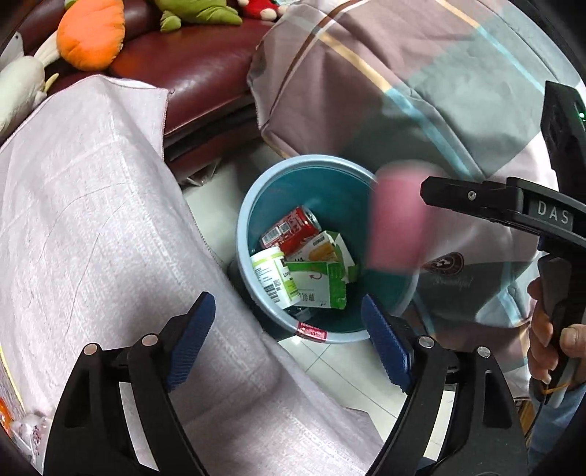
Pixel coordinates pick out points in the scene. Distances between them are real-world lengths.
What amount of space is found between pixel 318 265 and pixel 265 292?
125mm

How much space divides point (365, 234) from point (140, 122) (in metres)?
0.434

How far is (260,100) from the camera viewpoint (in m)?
0.375

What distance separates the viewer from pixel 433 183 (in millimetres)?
114

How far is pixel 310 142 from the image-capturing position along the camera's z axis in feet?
1.098

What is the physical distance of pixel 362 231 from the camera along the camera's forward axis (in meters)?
0.371

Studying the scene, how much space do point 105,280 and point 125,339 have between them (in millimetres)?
44

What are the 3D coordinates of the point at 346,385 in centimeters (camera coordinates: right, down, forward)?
(18.0, 45.1, 56.2)

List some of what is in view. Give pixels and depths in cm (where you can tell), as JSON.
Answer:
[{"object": "pink cup", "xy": [397, 219]}, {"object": "red can", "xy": [293, 230], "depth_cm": 35.2}, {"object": "tiled floor", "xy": [344, 369], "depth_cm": 58.1}, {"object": "blue bin", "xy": [246, 234], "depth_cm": 22.2}]

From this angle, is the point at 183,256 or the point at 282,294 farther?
the point at 282,294

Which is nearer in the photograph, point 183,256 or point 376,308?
point 376,308

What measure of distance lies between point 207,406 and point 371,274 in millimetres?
310

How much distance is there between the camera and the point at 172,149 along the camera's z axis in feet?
1.449

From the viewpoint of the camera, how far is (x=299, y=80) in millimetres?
268

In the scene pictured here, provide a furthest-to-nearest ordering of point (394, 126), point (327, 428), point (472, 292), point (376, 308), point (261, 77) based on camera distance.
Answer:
point (261, 77) → point (472, 292) → point (394, 126) → point (327, 428) → point (376, 308)

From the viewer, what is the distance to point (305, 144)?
0.340 metres

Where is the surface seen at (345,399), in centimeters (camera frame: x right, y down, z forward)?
(17.8, 49.6, 54.5)

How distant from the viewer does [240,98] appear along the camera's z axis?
43.6 cm
